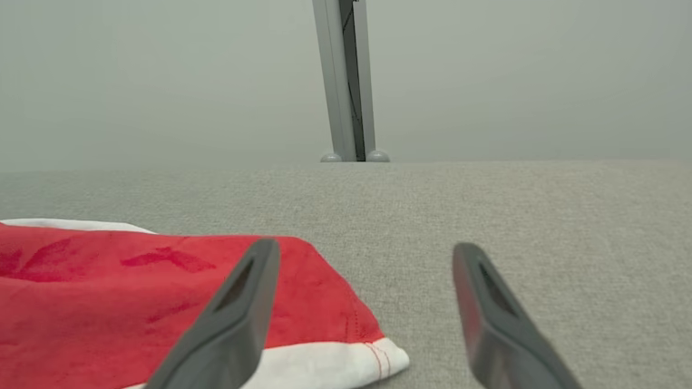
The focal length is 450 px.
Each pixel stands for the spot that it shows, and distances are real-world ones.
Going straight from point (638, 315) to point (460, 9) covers 51.0 centimetres.
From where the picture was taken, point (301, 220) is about 32.5 centimetres away.
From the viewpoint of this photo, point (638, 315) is 21.1 centimetres away.
